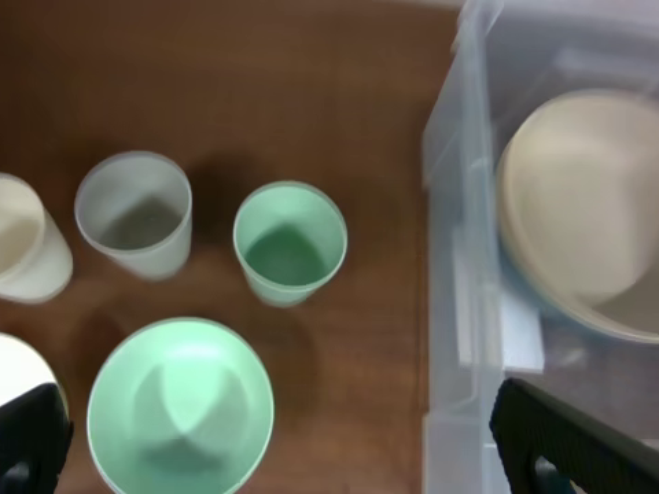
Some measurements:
1. Which should a helper touch first if told to work through the objects from left to right in this photo, the white cup at (133, 210) or the mint cup at (288, 232)?
The white cup
2. Which would survive longer if the image were gradually cropped from the left: the mint cup at (288, 232) or the white cup at (133, 210)?
The mint cup
